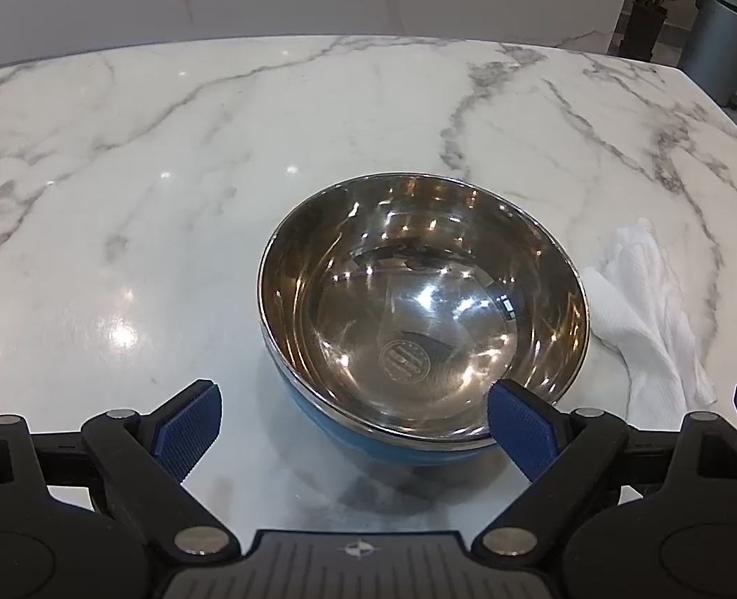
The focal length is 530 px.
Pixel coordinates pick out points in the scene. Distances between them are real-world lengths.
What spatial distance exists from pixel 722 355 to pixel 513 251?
178 millimetres

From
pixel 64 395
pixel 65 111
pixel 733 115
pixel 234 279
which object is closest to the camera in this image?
pixel 64 395

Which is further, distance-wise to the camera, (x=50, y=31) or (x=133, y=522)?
(x=50, y=31)

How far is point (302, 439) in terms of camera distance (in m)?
0.226

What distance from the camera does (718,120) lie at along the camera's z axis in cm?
48.4

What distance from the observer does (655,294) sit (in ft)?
0.839

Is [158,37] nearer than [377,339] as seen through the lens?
No

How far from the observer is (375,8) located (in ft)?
4.194

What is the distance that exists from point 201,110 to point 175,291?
7.10 inches

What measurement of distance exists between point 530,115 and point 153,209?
315 mm

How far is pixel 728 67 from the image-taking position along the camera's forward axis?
1.318 metres

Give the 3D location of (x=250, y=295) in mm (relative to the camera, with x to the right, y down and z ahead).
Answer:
(-62, -2, 271)

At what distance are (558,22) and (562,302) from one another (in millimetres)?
1521

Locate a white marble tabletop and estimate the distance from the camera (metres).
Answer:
[64,189], 0.307 metres

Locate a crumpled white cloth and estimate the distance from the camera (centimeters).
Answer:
[655,316], 24.9 centimeters

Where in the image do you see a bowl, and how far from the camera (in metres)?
[423, 308], 0.232 metres

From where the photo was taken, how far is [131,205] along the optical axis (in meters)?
0.304

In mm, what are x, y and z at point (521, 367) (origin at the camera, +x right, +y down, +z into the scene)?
(63, 28, 208)

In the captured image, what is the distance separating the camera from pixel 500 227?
0.751 feet

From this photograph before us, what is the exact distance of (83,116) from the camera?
1.184 ft
